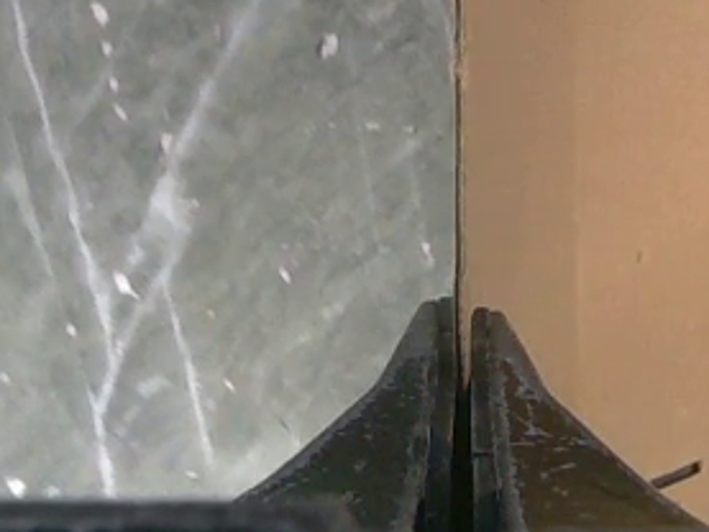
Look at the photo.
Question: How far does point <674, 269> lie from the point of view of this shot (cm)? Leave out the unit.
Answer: 32.5

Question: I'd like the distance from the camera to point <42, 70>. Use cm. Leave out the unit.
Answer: 30.9

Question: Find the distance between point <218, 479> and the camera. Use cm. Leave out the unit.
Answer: 32.5

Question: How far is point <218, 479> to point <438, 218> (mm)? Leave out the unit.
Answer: 108

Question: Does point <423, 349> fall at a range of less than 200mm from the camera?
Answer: Yes.

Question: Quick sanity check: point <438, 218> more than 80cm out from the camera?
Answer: No.

